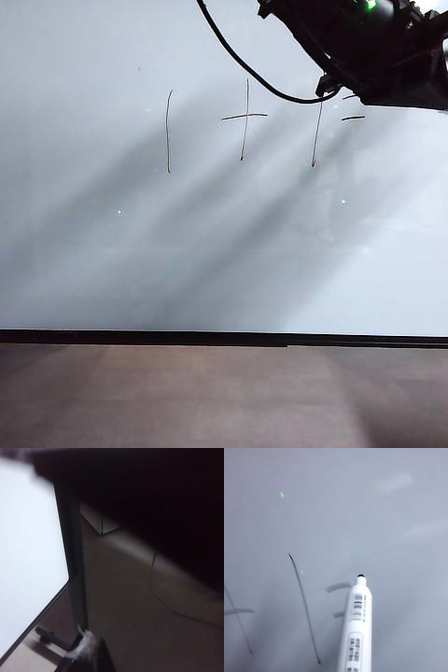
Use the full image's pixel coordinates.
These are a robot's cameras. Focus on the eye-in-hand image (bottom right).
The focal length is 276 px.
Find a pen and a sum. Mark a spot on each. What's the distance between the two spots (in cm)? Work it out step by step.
Pen: at (353, 660), depth ≈ 10.7 cm
Sum: at (237, 611), depth ≈ 31.3 cm
Offset across the image ≈ 14.8 cm
Depth offset = 31.3 - 10.7 = 20.6 cm
Total distance = √(offset across the image² + depth offset²) = √(14.8² + 20.6²) = 25.4 cm
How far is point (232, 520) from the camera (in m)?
0.26
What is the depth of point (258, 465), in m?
0.22
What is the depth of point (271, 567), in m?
0.26
